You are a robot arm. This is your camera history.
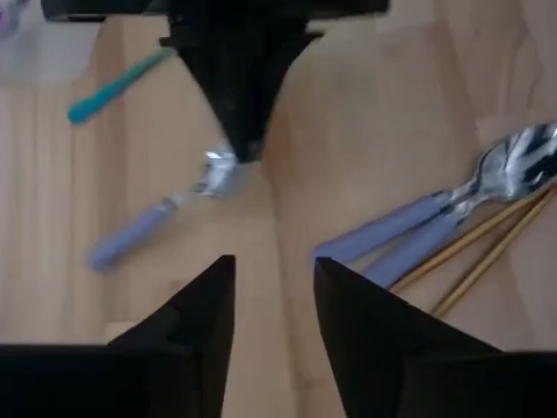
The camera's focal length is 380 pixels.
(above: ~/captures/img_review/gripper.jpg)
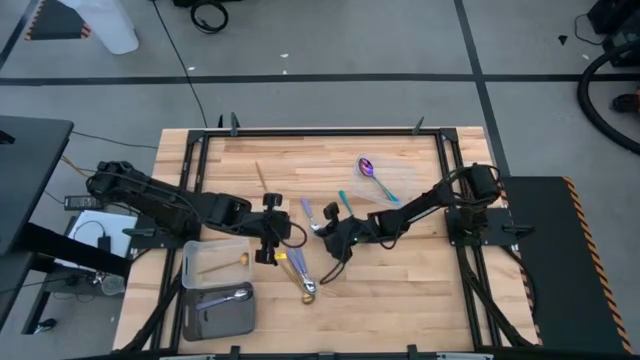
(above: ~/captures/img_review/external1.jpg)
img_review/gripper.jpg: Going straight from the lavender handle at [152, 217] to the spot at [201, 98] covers 10.2 centimeters.
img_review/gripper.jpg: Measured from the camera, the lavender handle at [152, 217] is 27.9 centimeters away.
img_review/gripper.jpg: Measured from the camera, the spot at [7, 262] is 29.1 centimeters away.
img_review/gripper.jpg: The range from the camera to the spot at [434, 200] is 24.6 centimeters.
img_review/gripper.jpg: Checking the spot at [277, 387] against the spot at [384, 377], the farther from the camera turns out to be the spot at [277, 387].
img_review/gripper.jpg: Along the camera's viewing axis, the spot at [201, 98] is 29.4 centimeters out.
